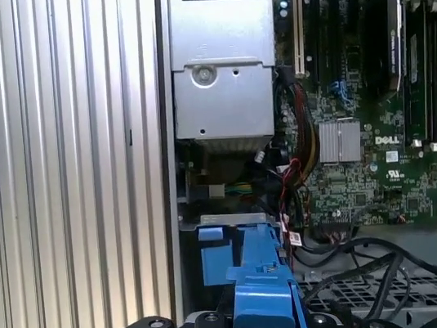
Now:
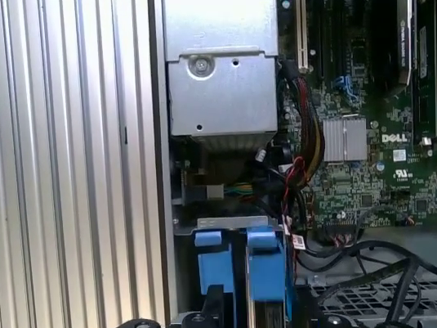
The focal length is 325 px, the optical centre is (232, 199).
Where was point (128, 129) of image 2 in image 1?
[133, 132]
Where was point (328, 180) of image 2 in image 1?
[324, 180]
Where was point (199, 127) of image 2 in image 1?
[202, 131]
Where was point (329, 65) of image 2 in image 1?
[325, 71]
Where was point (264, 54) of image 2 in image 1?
[262, 64]
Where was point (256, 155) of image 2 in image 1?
[255, 156]
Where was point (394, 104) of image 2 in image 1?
[386, 107]
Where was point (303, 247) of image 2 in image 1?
[299, 243]
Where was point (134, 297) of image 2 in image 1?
[138, 292]
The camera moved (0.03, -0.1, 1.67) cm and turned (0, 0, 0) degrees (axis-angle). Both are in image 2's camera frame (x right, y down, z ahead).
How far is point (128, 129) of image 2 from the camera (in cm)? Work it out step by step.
Match in image 1: (133, 132)
Lens distortion: small
With the camera's turn undone = (133, 132) rotated by (0, 0, 0) degrees = (133, 132)
Disparity in x = 133 - 128 = 5 px, too small to triangulate
Depth ~ 35.3 cm
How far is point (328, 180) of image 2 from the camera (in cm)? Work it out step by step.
Match in image 1: (324, 180)
Lens distortion: small
With the camera's turn undone = (324, 180) rotated by (0, 0, 0) degrees = (324, 180)
Disparity in x = 324 - 328 = -4 px, too small to triangulate
Depth ~ 33.3 cm
